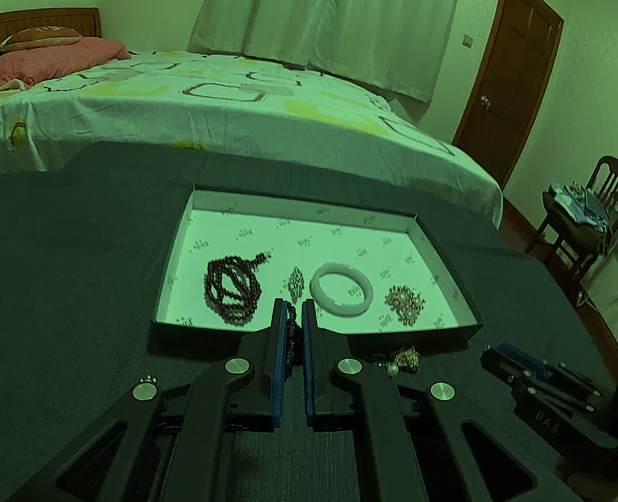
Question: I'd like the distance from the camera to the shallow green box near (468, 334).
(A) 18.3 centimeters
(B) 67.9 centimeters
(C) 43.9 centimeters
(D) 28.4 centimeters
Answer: D

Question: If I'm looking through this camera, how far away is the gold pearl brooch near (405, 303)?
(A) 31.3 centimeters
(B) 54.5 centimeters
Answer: A

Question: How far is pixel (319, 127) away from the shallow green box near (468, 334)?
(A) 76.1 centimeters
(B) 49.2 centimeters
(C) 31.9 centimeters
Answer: B

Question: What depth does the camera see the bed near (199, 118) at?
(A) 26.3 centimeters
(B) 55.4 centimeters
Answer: B

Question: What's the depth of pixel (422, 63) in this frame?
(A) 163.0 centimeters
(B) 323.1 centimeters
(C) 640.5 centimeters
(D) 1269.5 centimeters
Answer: A

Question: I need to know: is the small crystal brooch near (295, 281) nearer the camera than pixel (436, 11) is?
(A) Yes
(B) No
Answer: A

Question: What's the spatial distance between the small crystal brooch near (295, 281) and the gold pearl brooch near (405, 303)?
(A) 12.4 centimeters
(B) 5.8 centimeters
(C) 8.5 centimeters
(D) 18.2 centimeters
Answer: A

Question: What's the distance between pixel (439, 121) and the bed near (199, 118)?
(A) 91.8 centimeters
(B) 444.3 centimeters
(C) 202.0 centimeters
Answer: C

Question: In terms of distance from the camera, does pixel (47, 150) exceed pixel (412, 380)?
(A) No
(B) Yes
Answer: B

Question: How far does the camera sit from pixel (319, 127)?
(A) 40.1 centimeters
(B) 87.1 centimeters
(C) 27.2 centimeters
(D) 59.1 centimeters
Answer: D

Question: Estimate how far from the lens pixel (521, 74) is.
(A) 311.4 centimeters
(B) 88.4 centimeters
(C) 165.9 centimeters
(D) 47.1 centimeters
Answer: C

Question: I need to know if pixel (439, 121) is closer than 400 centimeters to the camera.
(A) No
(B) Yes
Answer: B

